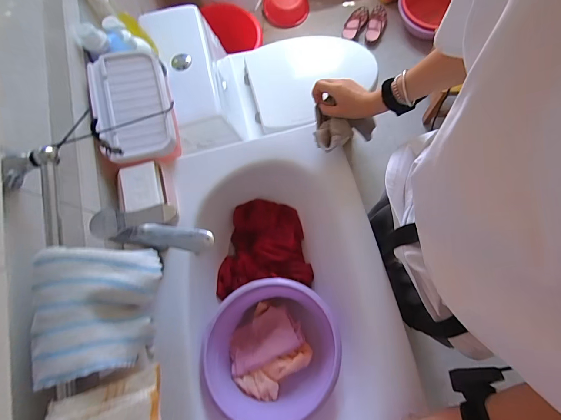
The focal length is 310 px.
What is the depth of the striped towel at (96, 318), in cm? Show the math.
Edges: (59, 246), (59, 386)
True size ≈ 16.6 cm
Size in pixels = 386 − 246 = 140 px
Distance from the camera = focal length × true size ÷ size in pixels = 310 × 16.6 ÷ 140 = 36.8 cm
